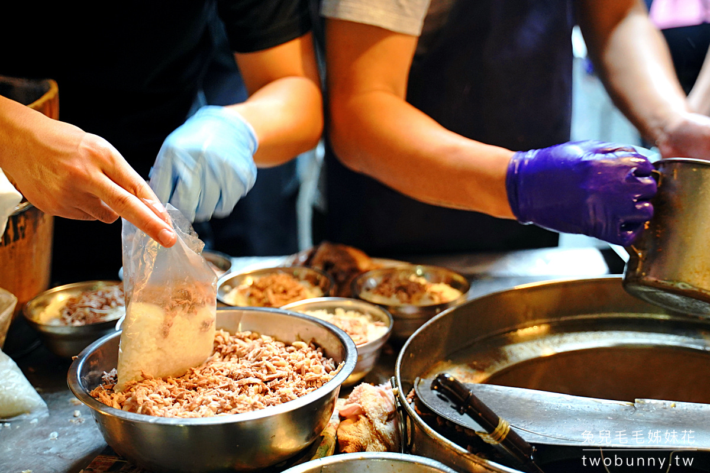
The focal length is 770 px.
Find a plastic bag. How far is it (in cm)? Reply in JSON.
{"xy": [165, 303], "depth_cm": 78.4}
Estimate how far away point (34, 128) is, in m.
0.766
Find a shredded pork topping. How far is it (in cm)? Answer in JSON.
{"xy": [227, 379], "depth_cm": 77.4}
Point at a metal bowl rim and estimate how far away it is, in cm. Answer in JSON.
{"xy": [224, 418], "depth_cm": 67.4}
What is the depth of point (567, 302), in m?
0.974
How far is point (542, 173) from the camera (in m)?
0.893
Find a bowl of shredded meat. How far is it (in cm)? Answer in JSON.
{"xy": [273, 285], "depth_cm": 109.5}
